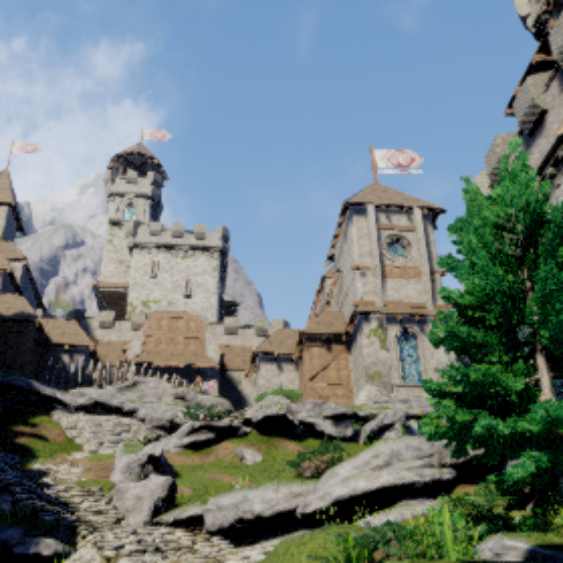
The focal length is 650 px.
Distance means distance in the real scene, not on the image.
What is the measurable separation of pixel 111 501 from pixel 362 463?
9.12 metres

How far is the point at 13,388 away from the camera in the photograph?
1263 inches

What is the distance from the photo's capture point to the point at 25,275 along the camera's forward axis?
51.9 meters

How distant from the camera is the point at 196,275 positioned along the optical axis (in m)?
73.4

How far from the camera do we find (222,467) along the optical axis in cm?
2428

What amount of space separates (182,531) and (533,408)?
12.6 metres

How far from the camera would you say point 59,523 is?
16351 millimetres

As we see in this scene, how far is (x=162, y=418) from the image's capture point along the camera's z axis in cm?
3317

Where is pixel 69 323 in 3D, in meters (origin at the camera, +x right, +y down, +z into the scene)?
(-15.40, 3.30, 46.84)

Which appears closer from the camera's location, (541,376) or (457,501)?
(457,501)

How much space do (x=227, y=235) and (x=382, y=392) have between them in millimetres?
41796

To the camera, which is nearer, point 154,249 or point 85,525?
point 85,525

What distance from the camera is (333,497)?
15.1 metres

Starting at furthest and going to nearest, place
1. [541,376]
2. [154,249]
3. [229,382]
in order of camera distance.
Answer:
[154,249] > [229,382] > [541,376]

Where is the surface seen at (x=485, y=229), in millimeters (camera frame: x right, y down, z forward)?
(3500, -827, 11343)

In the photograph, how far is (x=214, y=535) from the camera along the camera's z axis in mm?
17645

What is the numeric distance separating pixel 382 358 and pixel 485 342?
2937cm

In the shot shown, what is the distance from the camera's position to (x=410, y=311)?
41855 millimetres

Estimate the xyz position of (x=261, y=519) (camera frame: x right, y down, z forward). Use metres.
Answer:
(-0.53, 6.43, 16.60)

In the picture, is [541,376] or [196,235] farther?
[196,235]

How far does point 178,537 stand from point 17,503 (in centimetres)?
461

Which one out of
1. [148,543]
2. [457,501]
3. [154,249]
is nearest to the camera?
[457,501]

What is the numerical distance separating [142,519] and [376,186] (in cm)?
3756
